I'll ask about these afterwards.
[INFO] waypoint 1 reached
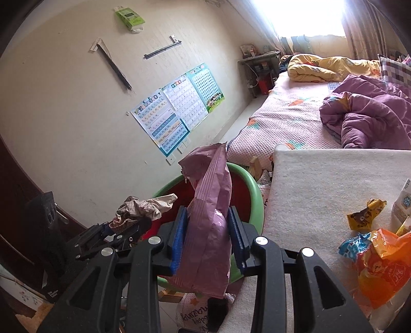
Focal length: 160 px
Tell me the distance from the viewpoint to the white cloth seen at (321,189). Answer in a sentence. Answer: The distance from the camera to the white cloth seen at (321,189) comes out to 21.8 cm.
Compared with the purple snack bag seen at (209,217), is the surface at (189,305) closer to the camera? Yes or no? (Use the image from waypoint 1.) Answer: no
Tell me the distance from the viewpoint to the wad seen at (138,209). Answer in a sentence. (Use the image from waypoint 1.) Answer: The camera is separated from the wad seen at (138,209) by 18.3 cm.
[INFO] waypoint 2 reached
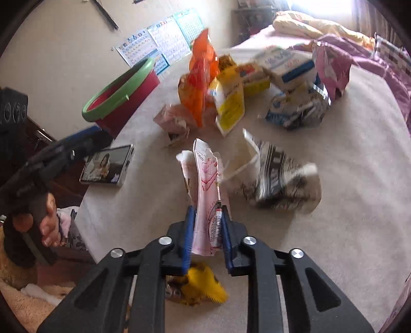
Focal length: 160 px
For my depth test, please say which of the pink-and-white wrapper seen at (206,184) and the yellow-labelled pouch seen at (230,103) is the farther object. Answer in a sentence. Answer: Measured from the camera, the farther of the pink-and-white wrapper seen at (206,184) and the yellow-labelled pouch seen at (230,103) is the yellow-labelled pouch.
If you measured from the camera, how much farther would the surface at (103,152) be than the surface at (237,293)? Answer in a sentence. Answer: The surface at (103,152) sits deeper in the scene than the surface at (237,293), by 16.2 cm.
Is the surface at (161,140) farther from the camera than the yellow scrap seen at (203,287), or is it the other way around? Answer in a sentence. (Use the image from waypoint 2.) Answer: Of the surface at (161,140) and the yellow scrap seen at (203,287), the more remote from the camera is the surface at (161,140).
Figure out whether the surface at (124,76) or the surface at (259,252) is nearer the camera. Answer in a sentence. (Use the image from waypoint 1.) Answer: In the depth comparison of the surface at (259,252) and the surface at (124,76), the closer one is the surface at (259,252).
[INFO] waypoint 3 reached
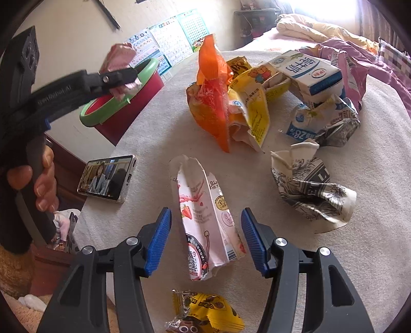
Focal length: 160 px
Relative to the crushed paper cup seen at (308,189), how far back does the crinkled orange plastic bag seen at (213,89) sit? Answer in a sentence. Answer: Relative to the camera, the crinkled orange plastic bag seen at (213,89) is deeper than the crushed paper cup seen at (308,189) by 3.0 cm.
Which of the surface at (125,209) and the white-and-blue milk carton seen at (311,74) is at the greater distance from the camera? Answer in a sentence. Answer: Of the two, the surface at (125,209) and the white-and-blue milk carton seen at (311,74), the farther is the surface at (125,209).
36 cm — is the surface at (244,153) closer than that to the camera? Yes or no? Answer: yes
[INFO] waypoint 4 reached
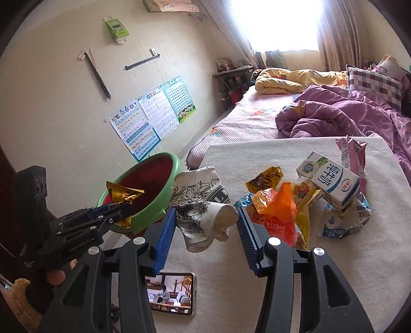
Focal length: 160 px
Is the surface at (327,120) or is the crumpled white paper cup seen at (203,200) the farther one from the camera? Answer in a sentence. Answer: Between the crumpled white paper cup seen at (203,200) and the surface at (327,120), the one that lies farther from the camera is the surface at (327,120).
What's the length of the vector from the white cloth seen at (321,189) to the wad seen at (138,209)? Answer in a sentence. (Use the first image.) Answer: A straight line from the white cloth seen at (321,189) to the wad seen at (138,209) would be 28.5 cm long.
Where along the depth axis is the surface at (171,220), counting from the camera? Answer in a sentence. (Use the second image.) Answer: The surface at (171,220) appears at a camera distance of 16.3 cm.
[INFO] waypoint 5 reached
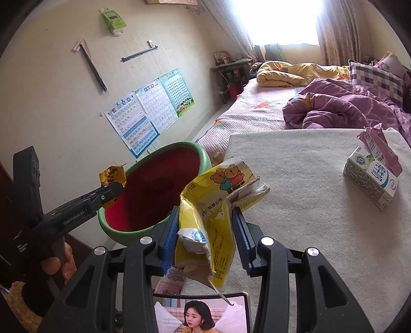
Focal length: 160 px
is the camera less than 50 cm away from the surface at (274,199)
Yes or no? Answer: yes
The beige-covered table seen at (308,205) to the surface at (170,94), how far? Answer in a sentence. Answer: Measured point to point, the beige-covered table seen at (308,205) and the surface at (170,94) are 192.8 cm apart.
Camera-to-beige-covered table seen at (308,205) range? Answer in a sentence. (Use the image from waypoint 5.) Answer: The range from the camera to the beige-covered table seen at (308,205) is 20.1 cm.
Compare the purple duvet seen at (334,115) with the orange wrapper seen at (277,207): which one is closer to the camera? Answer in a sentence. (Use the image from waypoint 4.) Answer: Weighing the purple duvet seen at (334,115) against the orange wrapper seen at (277,207) for camera distance, the nearer is the orange wrapper.
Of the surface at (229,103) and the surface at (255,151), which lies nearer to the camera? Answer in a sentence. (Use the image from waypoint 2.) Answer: Between the surface at (229,103) and the surface at (255,151), the one that comes first in depth is the surface at (255,151).
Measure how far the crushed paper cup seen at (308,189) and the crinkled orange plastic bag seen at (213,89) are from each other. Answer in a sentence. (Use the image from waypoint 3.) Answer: Going straight from the crushed paper cup seen at (308,189) to the crinkled orange plastic bag seen at (213,89) covers 11.4 cm.
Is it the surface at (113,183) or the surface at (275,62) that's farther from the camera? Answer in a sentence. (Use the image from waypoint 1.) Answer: Between the surface at (113,183) and the surface at (275,62), the greater distance from the camera belongs to the surface at (275,62).
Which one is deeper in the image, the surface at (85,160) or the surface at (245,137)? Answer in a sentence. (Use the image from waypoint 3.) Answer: Of the surface at (245,137) and the surface at (85,160), the camera is farther from the surface at (85,160).
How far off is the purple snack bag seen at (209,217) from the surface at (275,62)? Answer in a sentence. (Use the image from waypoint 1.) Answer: The actual distance between the surface at (275,62) and the purple snack bag seen at (209,217) is close to 287.9 cm.
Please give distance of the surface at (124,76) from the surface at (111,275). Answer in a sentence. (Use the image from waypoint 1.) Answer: Measured in 3D, the distance from the surface at (124,76) to the surface at (111,275) is 150.8 cm.
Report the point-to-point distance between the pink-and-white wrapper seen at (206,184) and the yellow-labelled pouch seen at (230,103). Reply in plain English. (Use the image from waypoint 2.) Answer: Straight-line distance, the pink-and-white wrapper seen at (206,184) to the yellow-labelled pouch seen at (230,103): 11.8 cm.
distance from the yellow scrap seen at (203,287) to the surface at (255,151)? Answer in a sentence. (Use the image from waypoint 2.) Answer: Measured point to point, the yellow scrap seen at (203,287) and the surface at (255,151) are 10.7 cm apart.
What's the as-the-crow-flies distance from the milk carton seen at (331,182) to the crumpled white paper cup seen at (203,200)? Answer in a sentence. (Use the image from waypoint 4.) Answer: distance from the milk carton seen at (331,182) to the crumpled white paper cup seen at (203,200) is roughly 19.7 cm
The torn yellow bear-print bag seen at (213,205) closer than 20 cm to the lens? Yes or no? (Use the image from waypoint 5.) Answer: yes
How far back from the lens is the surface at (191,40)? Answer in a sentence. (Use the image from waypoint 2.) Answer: The camera is separated from the surface at (191,40) by 146.5 cm.
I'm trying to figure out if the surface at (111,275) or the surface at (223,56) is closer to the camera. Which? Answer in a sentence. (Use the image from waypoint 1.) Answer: Between the surface at (111,275) and the surface at (223,56), the one more in the foreground is the surface at (111,275).
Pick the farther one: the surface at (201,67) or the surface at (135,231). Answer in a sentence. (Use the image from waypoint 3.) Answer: Of the surface at (201,67) and the surface at (135,231), the camera is farther from the surface at (135,231).
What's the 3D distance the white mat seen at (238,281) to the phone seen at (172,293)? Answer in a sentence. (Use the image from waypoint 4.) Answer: The actual distance between the white mat seen at (238,281) and the phone seen at (172,293) is close to 10.4 cm.
